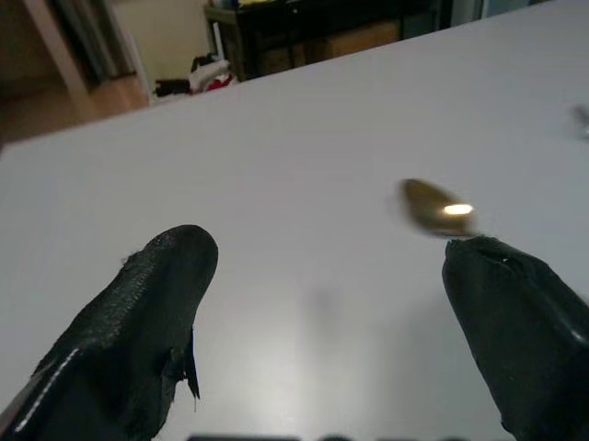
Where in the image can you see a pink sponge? no pink sponge visible
How much is the distance from the spot at pixel (267,420) to the spot at pixel (466,301)? Answer in centimeters. A rough figure will do. 12 centimeters
Judge whether the spot at pixel (467,300) lies more than 4.2 centimeters away from the camera. yes
